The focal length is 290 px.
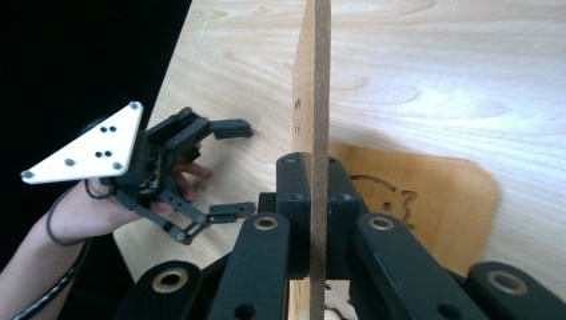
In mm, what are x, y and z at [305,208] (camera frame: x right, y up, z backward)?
(6, -14, -80)

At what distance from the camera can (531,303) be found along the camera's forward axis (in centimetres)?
5.1

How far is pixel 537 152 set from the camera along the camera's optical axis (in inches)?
5.79

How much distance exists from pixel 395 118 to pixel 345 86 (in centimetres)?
5.4

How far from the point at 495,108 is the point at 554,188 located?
0.05 metres

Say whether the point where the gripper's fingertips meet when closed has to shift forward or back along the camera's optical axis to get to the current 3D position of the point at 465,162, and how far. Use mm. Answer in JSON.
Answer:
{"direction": "forward", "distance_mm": 55}

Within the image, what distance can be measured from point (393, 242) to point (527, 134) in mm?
137

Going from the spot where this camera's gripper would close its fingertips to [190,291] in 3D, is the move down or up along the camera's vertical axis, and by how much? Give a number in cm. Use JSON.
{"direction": "down", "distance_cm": 1.8}

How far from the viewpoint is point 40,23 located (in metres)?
0.50

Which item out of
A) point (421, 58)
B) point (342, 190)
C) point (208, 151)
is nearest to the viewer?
point (342, 190)

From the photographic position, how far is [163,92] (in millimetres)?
489

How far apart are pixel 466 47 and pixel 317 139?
162 mm

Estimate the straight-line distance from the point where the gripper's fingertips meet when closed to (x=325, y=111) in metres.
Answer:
0.04

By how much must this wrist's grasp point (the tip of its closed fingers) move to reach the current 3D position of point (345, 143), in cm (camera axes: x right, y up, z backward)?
(4.0, 1.9, -11.3)

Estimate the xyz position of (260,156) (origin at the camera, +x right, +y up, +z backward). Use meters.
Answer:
(-0.021, 0.003, -0.289)

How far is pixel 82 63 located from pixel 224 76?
1.234 ft

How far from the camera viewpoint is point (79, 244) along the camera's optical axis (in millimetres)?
300

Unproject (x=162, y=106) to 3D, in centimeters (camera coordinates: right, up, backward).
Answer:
(-19.9, 8.9, -48.0)

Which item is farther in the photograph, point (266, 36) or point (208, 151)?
point (208, 151)

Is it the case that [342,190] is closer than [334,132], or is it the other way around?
[342,190]

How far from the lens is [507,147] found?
0.16 metres

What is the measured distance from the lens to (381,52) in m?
0.22

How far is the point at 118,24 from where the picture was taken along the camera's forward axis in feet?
1.87

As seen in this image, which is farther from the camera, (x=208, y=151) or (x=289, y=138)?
(x=208, y=151)

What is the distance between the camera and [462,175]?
6.36 inches

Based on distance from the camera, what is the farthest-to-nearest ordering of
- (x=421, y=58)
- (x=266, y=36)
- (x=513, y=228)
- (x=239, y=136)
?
(x=266, y=36)
(x=239, y=136)
(x=421, y=58)
(x=513, y=228)

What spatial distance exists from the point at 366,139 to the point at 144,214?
0.648 ft
